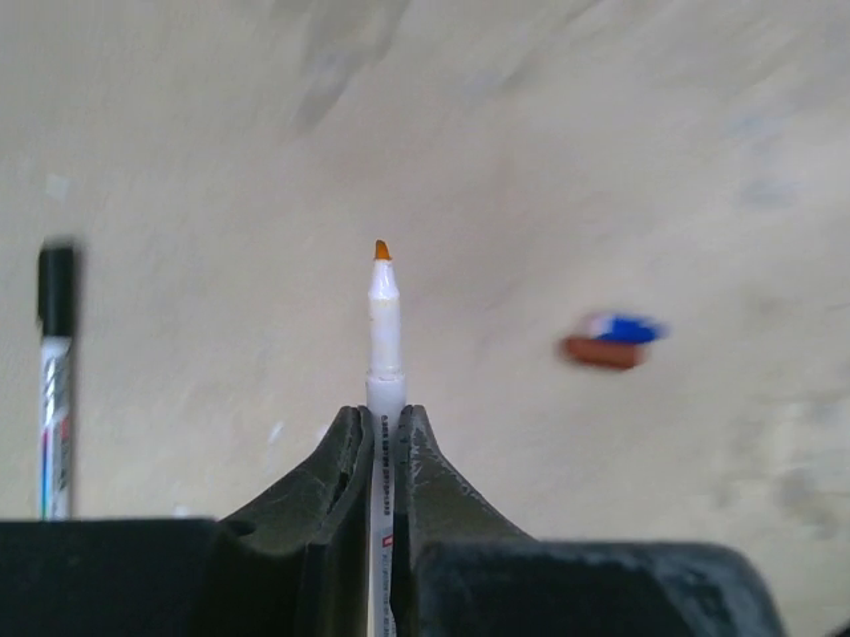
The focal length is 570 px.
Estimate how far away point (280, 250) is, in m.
0.258
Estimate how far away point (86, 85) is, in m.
0.242
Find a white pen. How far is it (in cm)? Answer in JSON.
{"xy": [384, 372], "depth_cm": 13.8}
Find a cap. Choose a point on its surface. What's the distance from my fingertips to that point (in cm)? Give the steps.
Where the fingertips would meet: pixel (390, 417), depth ~ 14.8 cm
Cap: pixel (56, 255), depth ~ 23.2 cm
Ahead = object depth - fingertip depth = 23.2 - 14.8 = 8.4 cm
Right of the fingertips ~ -14.1 cm
Down from the fingertips ~ -5.2 cm
Total distance = sqrt(ahead**2 + right**2 + down**2) = sqrt(8.4**2 + (-14.1)**2 + (-5.2)**2) = 17.2 cm
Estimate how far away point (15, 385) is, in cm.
23.5
